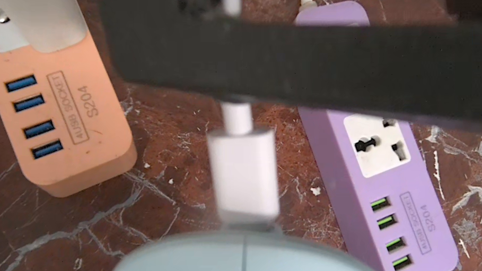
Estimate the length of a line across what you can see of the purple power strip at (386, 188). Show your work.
Physical size ~ 5.7 cm
Opposite edges: (333, 208), (428, 173)
Size in the image = sqrt((428 - 333)**2 + (208 - 173)**2) = 101 px
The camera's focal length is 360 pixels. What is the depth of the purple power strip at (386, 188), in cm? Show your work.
Distance = focal length * physical size / size in the image = 360 * 5.7 / 101 = 20.3 cm
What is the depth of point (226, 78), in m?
0.05
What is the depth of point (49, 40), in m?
0.16
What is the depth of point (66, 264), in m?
0.18
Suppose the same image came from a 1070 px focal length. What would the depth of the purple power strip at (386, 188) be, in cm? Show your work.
Distance = focal length * physical size / size in the image = 1070 * 5.7 / 101 = 60.4 cm
